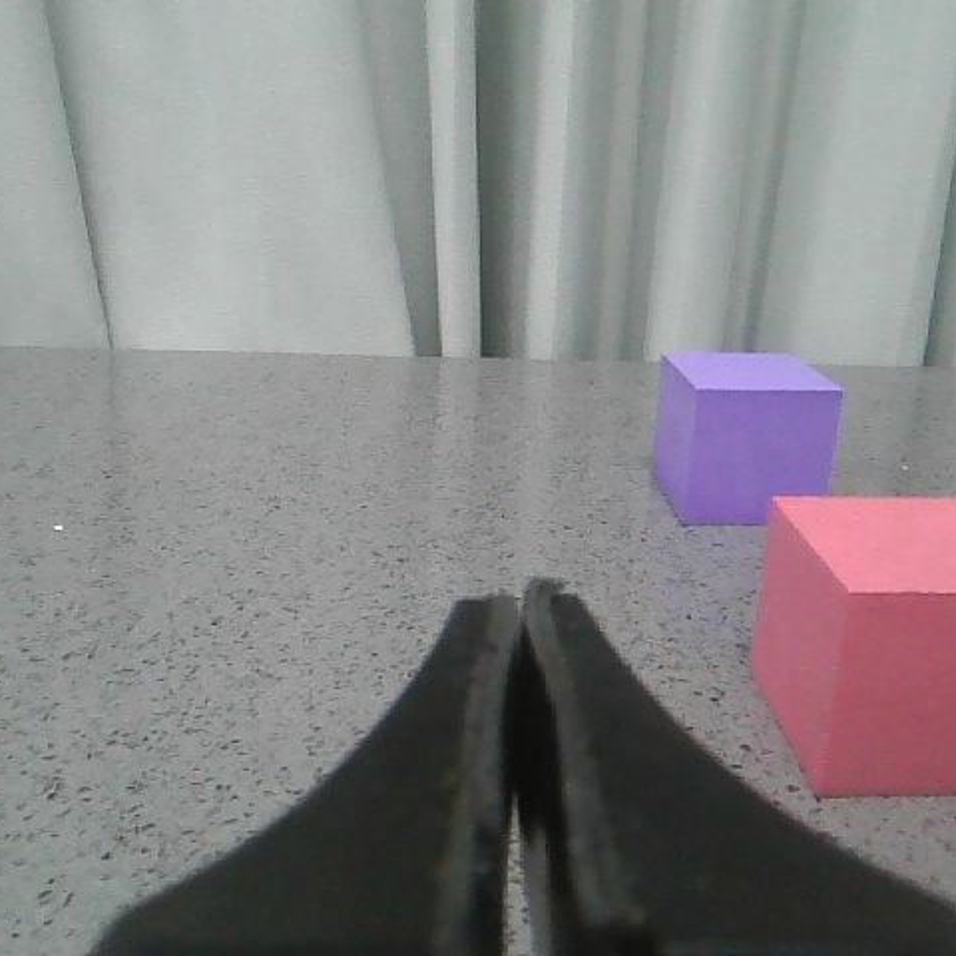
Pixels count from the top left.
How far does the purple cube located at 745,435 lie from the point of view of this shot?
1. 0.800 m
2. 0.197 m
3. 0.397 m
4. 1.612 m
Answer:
3
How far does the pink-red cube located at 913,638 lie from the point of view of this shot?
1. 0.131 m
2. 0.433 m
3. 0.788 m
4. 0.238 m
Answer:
4
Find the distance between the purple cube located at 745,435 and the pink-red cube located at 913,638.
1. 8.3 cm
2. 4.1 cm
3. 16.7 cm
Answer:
3
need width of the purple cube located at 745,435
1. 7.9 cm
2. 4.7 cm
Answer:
1
